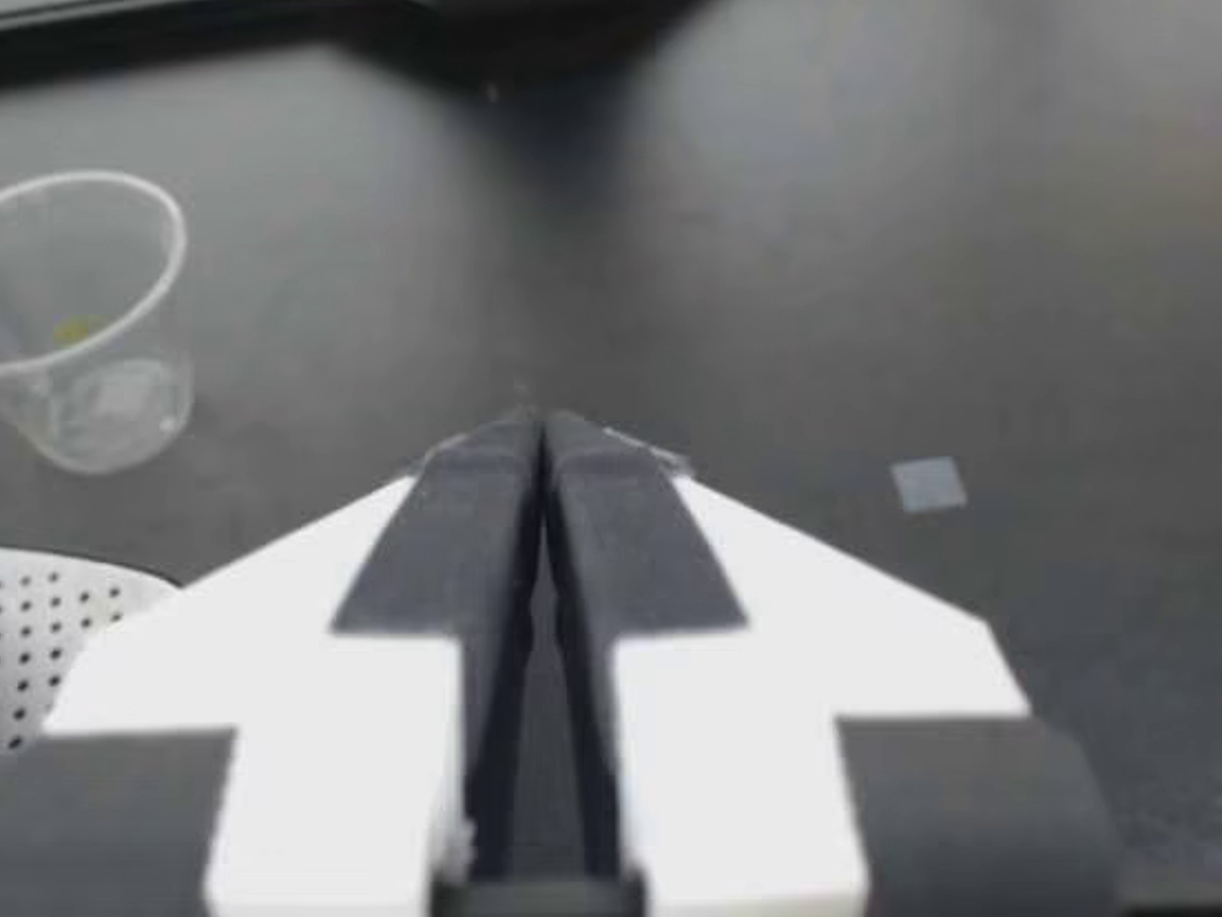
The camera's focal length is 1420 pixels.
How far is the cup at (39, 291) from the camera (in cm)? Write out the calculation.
True size ≈ 9.1 cm
Opposite edges: (36, 180), (45, 454)
Size in pixels = √((45 - 36)² + (454 - 180)²) = 274 px
Depth = focal length · true size / size in pixels = 1420 · 9.1 / 274 = 47.2 cm
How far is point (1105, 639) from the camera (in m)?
0.39
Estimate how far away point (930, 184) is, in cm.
51.2
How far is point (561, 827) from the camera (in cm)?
36.1
